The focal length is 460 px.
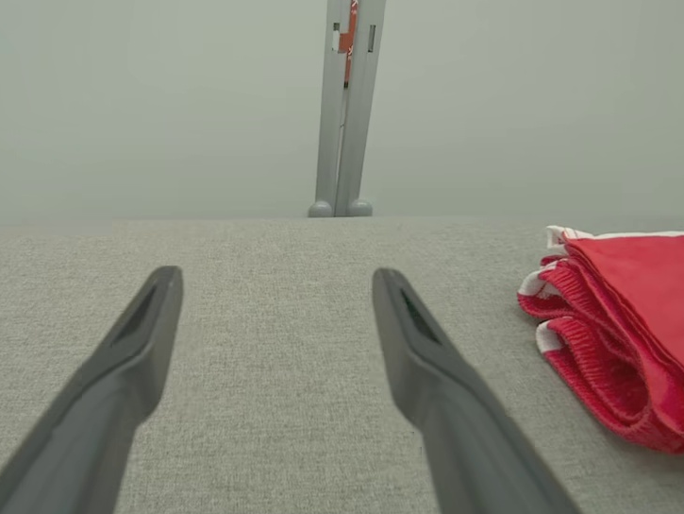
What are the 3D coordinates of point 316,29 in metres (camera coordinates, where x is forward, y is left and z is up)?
(0.619, 0.034, 0.306)

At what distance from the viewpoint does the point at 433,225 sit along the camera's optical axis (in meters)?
0.425

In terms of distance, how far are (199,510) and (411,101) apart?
25.15 inches

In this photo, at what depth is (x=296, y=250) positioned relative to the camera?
35.9 centimetres

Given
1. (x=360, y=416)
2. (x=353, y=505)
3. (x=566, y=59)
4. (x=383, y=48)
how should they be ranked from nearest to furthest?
(x=353, y=505) → (x=360, y=416) → (x=383, y=48) → (x=566, y=59)

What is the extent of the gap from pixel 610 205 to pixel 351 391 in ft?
2.622

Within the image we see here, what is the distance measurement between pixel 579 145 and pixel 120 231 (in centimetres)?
73.2

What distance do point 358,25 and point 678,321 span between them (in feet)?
1.745

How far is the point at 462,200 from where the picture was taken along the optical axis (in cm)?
81.2

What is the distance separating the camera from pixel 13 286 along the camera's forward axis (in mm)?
289

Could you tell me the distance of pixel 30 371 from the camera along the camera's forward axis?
226 mm

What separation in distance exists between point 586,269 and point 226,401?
207mm

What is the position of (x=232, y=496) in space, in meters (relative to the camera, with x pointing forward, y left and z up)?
(0.186, 0.045, -0.100)

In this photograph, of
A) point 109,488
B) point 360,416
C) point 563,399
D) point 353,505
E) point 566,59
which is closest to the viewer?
point 109,488

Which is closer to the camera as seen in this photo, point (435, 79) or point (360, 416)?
point (360, 416)

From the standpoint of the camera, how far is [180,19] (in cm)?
56.8

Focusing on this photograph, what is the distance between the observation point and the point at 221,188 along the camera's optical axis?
2.298 ft

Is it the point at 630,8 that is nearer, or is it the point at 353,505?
the point at 353,505

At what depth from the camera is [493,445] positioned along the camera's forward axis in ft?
0.224

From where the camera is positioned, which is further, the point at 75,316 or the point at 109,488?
the point at 75,316

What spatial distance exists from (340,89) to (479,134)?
0.235 metres

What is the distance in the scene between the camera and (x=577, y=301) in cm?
27.2

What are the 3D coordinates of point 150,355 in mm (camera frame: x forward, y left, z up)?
(75, 33, -17)
